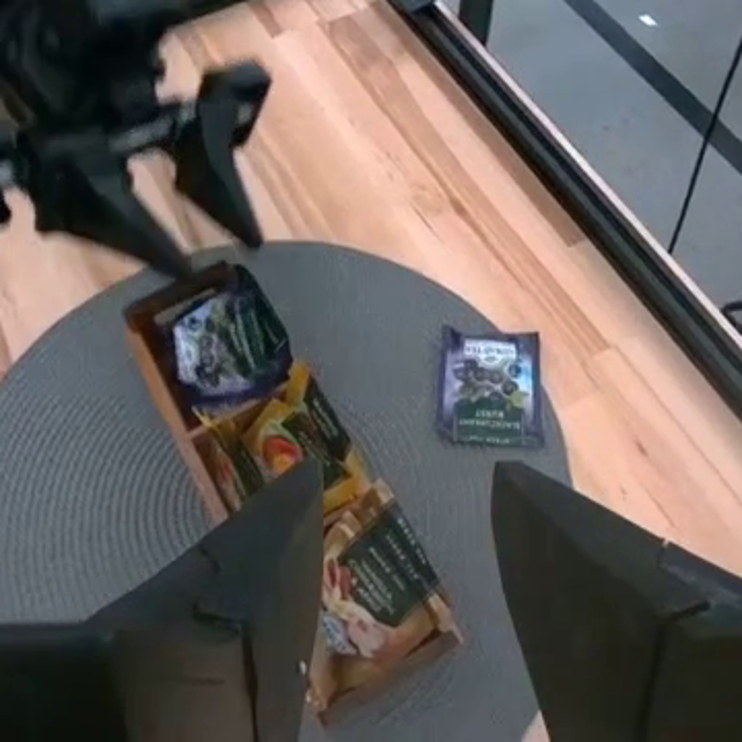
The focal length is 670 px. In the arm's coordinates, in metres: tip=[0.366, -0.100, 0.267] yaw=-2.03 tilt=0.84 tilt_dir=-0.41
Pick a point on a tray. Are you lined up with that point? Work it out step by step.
Tray: pixel (386, 670)
Going straight down, the gripper lands at: (395, 639)
Offset right in the image ≈ -0.005 m
Offset up in the image ≈ -0.013 m
Image right, in the arm's axes = (cos(yaw), sin(yaw)) = (cos(-2.03), sin(-2.03)) = (-0.443, -0.896)
Image up, in the arm's axes = (-sin(yaw), cos(yaw)) = (0.896, -0.443)
Move = offset right × image right + offset up × image up = -0.005 × (-0.443, -0.896) + (-0.013) × (0.896, -0.443) = (-0.009, 0.010) m
Goal = tip + move = (0.366, -0.100) + (-0.009, 0.010) = (0.357, -0.090) m
Length of the move = √((-0.009)² + 0.010²) = 0.013 m
Lined up (within 0.02 m)? 0.013 < 0.02, so yes
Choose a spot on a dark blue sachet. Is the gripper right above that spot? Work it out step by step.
Dark blue sachet: pixel (221, 339)
Going straight down, the gripper lands at: (395, 639)
Offset right in the image ≈ -0.092 m
Offset up in the image ≈ 0.154 m
Image right, in the arm's axes = (cos(yaw), sin(yaw)) = (cos(-2.03), sin(-2.03)) = (-0.443, -0.896)
Image up, in the arm's axes = (-sin(yaw), cos(yaw)) = (0.896, -0.443)
Move = offset right × image right + offset up × image up = -0.092 × (-0.443, -0.896) + 0.154 × (0.896, -0.443) = (0.179, 0.014) m
Goal = tip + move = (0.366, -0.100) + (0.179, 0.014) = (0.545, -0.086) m
Length of the move = √(0.179² + 0.014²) = 0.180 m
Lined up (within 0.02 m)? 0.180 ≥ 0.02, so no
